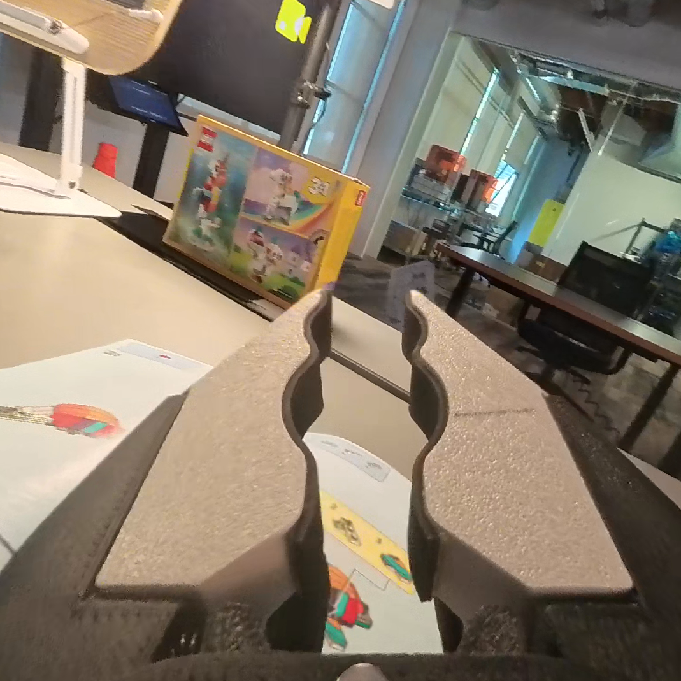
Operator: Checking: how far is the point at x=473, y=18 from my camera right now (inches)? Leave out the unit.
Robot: 193.0
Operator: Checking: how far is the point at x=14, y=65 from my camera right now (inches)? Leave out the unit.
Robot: 94.7
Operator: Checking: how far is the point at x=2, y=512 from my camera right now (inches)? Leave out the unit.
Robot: 6.7
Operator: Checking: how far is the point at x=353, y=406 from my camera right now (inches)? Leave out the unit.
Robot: 14.6
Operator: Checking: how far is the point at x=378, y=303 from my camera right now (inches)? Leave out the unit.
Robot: 156.5
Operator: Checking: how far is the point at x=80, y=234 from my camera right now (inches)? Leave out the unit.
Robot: 20.3
